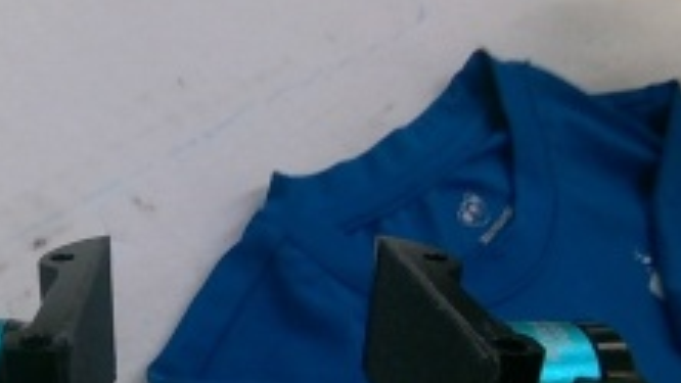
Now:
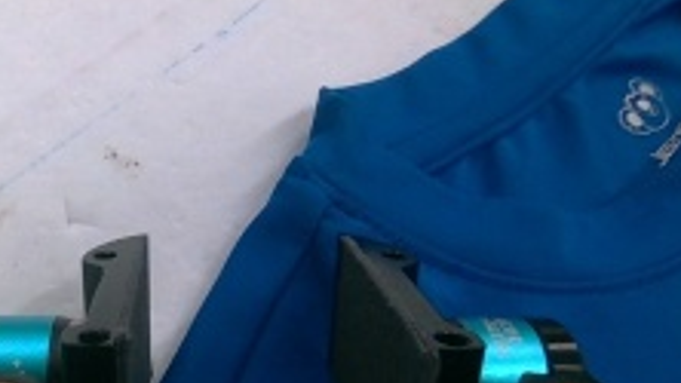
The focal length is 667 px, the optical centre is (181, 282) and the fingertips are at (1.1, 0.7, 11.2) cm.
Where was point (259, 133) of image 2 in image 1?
[232, 197]
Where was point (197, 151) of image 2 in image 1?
[192, 205]
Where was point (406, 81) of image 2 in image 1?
[326, 177]
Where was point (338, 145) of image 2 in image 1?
[287, 205]
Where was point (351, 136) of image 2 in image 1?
[293, 201]
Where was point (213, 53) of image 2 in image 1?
[202, 146]
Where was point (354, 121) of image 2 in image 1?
[295, 192]
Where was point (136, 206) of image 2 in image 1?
[152, 233]
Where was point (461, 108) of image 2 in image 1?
[360, 197]
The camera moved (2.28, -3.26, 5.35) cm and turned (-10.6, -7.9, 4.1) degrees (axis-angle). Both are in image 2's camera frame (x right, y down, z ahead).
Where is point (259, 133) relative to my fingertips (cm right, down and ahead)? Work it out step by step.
Same point in image 1: (232, 197)
Lens distortion: small
Without the rotation = (232, 197) rotated by (10.6, 7.9, -4.1) degrees = (319, 57)
Parallax in y = 57 - 133 = -76 px
Pixels from centre = 57 - 282 = -225 px
Depth = (focal length · move down - pixels from centre · move ahead) / parallax = (667 · (-3.26) - (-225) · 5.35) / (-76) = (-2174.42 - (-1203.75)) / (-76) = -970.67 / (-76) = 12.8 cm
Right of the camera = (x - centre x) · depth / focal length = (259 - 181) · 12.8 / 667 = 1.5 cm
Down from the camera = (y - centre y) · depth / focal length = (133 - 282) · 12.8 / 667 = -2.9 cm
Offset = (right, down, depth) - fingertips = (1.5, -2.9, 12.8) - (1.1, 0.7, 11.2) = (0.4, -3.6, 1.6) cm
Is that point where the fingertips would close? no
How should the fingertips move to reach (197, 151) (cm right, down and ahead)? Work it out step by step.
Same point in image 1: (192, 205)
Lens distortion: small
Without the rotation = (192, 205) rotated by (10.6, 7.9, -4.1) degrees = (277, 70)
Parallax in y = 70 - 151 = -81 px
Pixels from centre = 70 - 282 = -212 px
Depth = (focal length · move down - pixels from centre · move ahead) / parallax = (667 · (-3.26) - (-212) · 5.35) / (-81) = (-2174.42 - (-1134.2)) / (-81) = -1040.22 / (-81) = 12.8 cm
Right of the camera = (x - centre x) · depth / focal length = (197 - 181) · 12.8 / 667 = 0.3 cm
Down from the camera = (y - centre y) · depth / focal length = (151 - 282) · 12.8 / 667 = -2.5 cm
Offset = (right, down, depth) - fingertips = (0.3, -2.5, 12.8) - (1.1, 0.7, 11.2) = (-0.8, -3.2, 1.6) cm
Is that point where the fingertips would close? no
